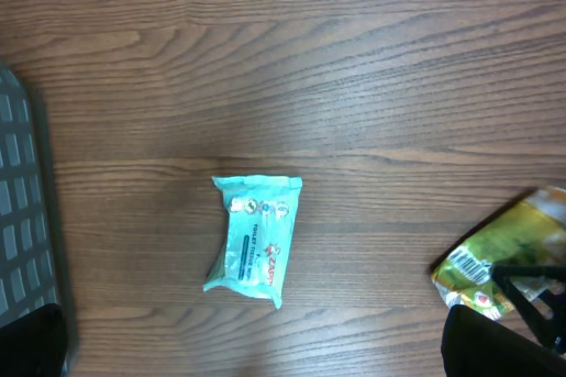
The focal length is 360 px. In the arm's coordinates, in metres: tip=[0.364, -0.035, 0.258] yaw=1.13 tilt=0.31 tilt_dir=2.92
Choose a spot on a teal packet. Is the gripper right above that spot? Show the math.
Teal packet: pixel (261, 197)
Going straight down, the gripper lands at: (267, 193)
Offset right in the picture ~ -0.007 m
Offset up in the picture ~ -0.004 m
Picture right, in the arm's axes = (cos(yaw), sin(yaw)) = (cos(1.13), sin(1.13)) = (0.427, 0.904)
Picture up, in the arm's axes = (-sin(yaw), cos(yaw)) = (-0.904, 0.427)
Move = offset right * picture right + offset up * picture up = -0.007 * (0.427, 0.904) + (-0.004) * (-0.904, 0.427) = (0.001, -0.008) m
Target = tip + move = (0.364, -0.035) + (0.001, -0.008) = (0.365, -0.043) m
Length of the move = sqrt(0.001**2 + (-0.008)**2) = 0.008 m
Lined up (within 0.02 m)? 0.008 < 0.02, so yes
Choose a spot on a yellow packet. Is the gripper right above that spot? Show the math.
Yellow packet: pixel (544, 234)
Going straight down, the gripper lands at: (267, 193)
Offset right in the picture ~ 0.253 m
Offset up in the picture ~ -0.033 m
Picture right, in the arm's axes = (cos(yaw), sin(yaw)) = (cos(1.13), sin(1.13)) = (0.427, 0.904)
Picture up, in the arm's axes = (-sin(yaw), cos(yaw)) = (-0.904, 0.427)
Move = offset right * picture right + offset up * picture up = 0.253 * (0.427, 0.904) + (-0.033) * (-0.904, 0.427) = (0.138, 0.215) m
Target = tip + move = (0.364, -0.035) + (0.138, 0.215) = (0.502, 0.180) m
Length of the move = sqrt(0.138**2 + 0.215**2) = 0.255 m
Lined up (within 0.02 m)? 0.255 >= 0.02, so no
